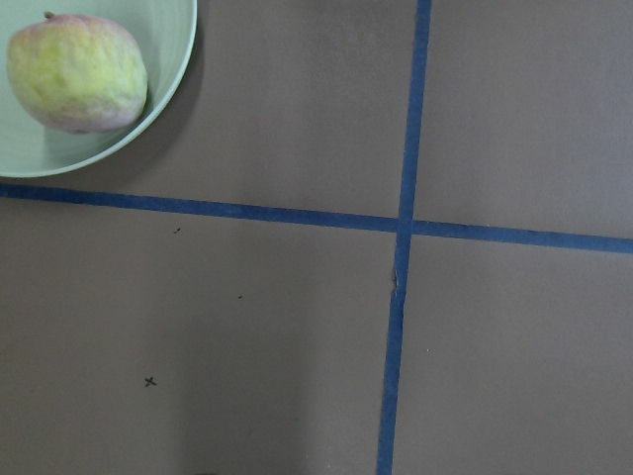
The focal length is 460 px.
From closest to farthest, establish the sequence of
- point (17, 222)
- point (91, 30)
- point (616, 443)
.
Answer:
point (91, 30), point (616, 443), point (17, 222)

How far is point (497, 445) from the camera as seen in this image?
0.309 metres

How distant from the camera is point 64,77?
260 mm

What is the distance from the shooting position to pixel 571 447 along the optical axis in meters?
0.308

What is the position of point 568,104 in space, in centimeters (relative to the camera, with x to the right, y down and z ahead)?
(17.7, -9.3, 32.3)

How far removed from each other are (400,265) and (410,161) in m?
0.074

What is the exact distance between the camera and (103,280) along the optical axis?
1.064 ft

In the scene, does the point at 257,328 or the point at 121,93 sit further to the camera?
the point at 257,328

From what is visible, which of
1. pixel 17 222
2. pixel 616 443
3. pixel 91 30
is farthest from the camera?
pixel 17 222

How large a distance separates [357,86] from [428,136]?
2.44 inches

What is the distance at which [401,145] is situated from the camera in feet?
1.063

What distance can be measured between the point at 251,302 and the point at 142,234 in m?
0.092

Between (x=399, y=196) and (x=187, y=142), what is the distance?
6.14 inches

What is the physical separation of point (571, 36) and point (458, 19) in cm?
8.1

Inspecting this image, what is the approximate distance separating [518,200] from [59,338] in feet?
1.105

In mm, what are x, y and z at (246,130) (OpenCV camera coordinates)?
(-51, -76, 328)

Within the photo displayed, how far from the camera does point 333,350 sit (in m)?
0.316

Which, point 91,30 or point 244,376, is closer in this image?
point 91,30

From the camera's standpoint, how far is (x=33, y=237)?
1.075 ft

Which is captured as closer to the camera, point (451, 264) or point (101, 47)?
point (101, 47)

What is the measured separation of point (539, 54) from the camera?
32.5 cm

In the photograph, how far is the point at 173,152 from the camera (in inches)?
12.94

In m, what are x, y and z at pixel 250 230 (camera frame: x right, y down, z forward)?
(-0.047, -0.004, 0.324)
